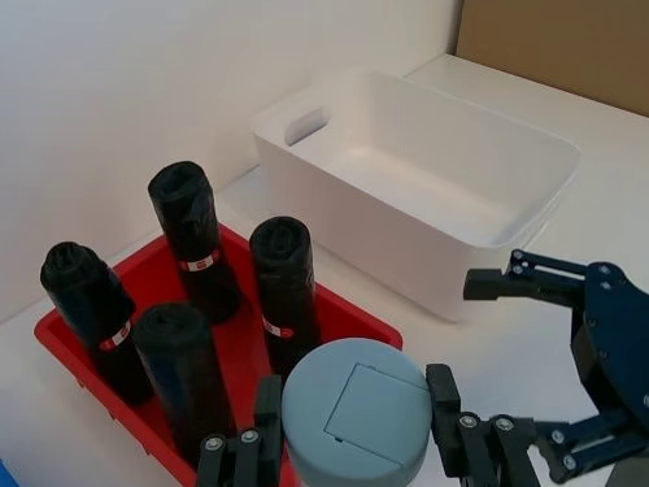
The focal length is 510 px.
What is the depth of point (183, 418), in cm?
31.5
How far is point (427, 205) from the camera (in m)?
0.61
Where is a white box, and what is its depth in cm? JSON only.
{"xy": [417, 183], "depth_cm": 64.4}
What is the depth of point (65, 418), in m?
0.41
